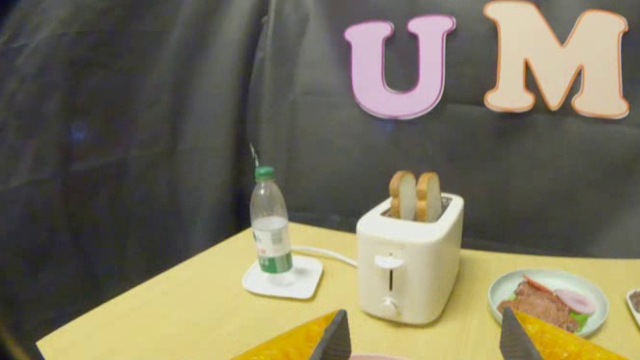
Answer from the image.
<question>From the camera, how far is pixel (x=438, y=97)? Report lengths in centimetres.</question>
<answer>It's about 66.8cm away.</answer>
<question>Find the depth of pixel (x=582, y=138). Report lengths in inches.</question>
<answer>It's 19.6in away.</answer>
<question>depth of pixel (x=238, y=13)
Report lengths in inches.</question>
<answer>The depth is 34.4in.</answer>
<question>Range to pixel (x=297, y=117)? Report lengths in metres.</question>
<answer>0.891m.</answer>
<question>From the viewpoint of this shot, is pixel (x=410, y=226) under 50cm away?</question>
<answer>yep</answer>
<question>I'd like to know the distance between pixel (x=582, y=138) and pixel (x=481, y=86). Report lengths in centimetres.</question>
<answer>Approximately 26.6cm.</answer>
